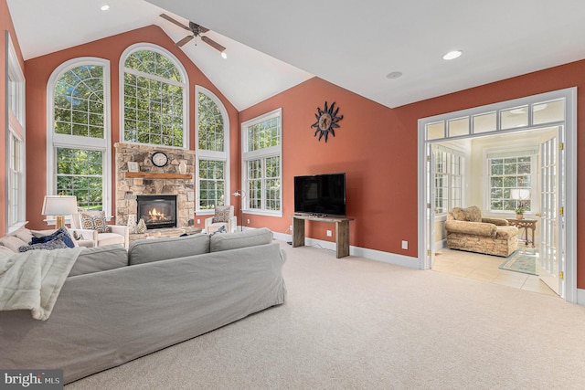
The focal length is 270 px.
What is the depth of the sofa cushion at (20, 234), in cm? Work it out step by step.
Endpoints: (11, 232), (30, 241)
Physical size ≈ 20.8 cm
Size in pixels = sqrt((30 - 11)^2 + (241 - 232)^2) = 21 px
Depth = focal length * physical size / size in pixels = 270 * 20.8 / 21 = 267.4 cm
